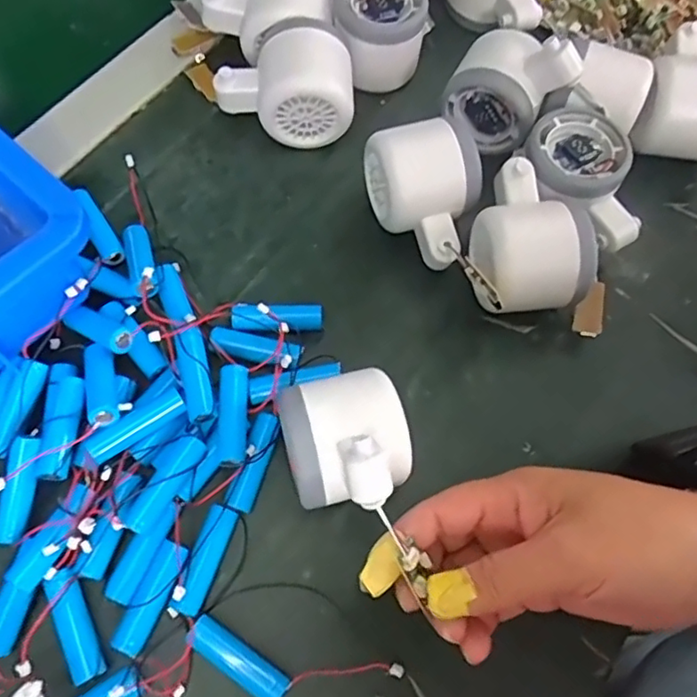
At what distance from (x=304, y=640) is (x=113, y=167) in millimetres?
300

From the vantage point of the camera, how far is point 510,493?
258 millimetres

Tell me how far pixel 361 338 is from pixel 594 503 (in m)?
0.16

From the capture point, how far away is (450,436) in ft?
1.09

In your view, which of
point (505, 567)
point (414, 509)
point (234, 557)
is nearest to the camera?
point (505, 567)

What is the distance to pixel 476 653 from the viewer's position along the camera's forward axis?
25.4 cm

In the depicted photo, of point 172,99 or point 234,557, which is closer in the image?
point 234,557

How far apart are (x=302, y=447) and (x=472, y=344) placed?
0.429ft

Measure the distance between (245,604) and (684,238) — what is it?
344 mm

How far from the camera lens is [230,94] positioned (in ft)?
1.23

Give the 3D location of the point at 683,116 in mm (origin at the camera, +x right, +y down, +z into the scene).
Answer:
(208, -144, 379)

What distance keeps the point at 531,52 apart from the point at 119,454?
32.3 cm

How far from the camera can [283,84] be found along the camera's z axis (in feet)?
1.19

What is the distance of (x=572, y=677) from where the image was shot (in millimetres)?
289

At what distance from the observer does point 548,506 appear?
0.824ft

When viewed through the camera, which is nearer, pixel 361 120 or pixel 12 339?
pixel 12 339

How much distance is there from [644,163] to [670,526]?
0.867ft

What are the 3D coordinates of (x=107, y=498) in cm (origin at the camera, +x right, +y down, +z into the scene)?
(-11.7, 7.3, 29.5)

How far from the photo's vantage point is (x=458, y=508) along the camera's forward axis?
0.26 m

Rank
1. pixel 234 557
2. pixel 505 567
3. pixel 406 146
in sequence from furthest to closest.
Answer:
pixel 406 146, pixel 234 557, pixel 505 567

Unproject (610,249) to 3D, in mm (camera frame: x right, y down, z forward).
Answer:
(150, -57, 349)

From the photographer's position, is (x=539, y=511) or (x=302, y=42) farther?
(x=302, y=42)

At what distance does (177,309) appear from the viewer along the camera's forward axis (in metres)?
0.34
